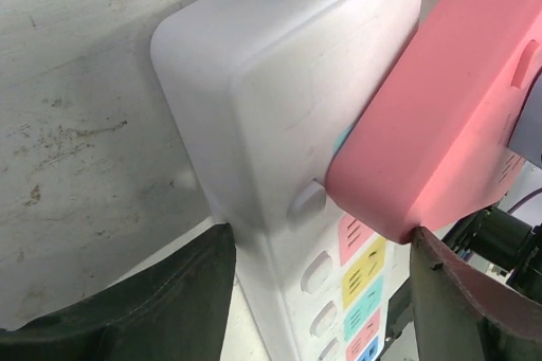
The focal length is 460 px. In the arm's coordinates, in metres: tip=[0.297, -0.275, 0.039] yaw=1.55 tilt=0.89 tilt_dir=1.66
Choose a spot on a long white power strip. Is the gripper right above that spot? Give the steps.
Long white power strip: at (273, 59)
Going straight down, the gripper lands at: (314, 229)
Gap right in the picture ≈ -0.008 m
Gap up in the picture ≈ 0.066 m
Picture right, in the arm's axes = (cos(yaw), sin(yaw)) = (cos(1.55), sin(1.55)) = (0.021, 1.000)
Picture up, in the arm's axes = (-sin(yaw), cos(yaw)) = (-1.000, 0.021)
Move = gap right × picture right + gap up × picture up = -0.008 × (0.021, 1.000) + 0.066 × (-1.000, 0.021) = (-0.066, -0.007) m
Target = tip + move = (0.297, -0.275) + (-0.066, -0.007) = (0.231, -0.282) m
Length of the move = √((-0.066)² + (-0.007)²) = 0.066 m
Lined up (within 0.02 m)? 0.066 ≥ 0.02, so no
